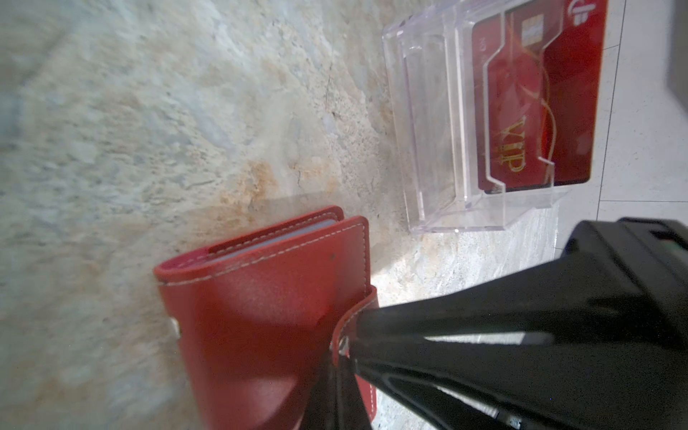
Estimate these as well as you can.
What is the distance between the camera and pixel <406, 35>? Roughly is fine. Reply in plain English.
Pixel <406, 35> sits about 5 in away.
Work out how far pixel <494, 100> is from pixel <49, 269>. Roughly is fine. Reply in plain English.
About 7 in.
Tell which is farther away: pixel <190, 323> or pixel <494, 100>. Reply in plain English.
Pixel <494, 100> is the farther one.
